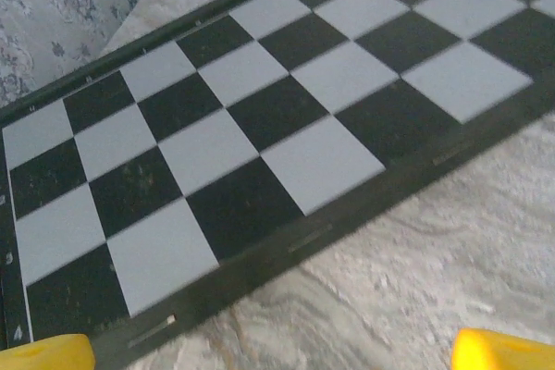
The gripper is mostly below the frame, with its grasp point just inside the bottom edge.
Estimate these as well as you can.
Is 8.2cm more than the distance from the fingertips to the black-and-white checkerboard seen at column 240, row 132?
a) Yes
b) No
b
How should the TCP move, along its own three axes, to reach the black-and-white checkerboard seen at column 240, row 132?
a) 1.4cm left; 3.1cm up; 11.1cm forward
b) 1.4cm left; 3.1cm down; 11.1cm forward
a
